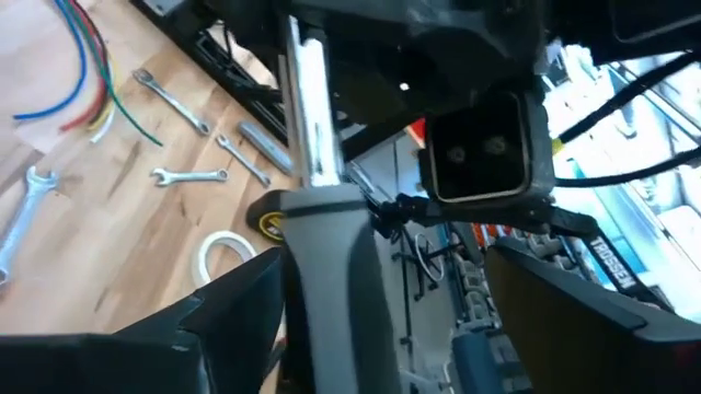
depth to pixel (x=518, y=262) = 91 millimeters
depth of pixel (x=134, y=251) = 397 millimeters
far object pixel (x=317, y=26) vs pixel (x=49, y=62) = pixel (x=49, y=62)
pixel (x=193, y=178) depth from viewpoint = 506 millimeters
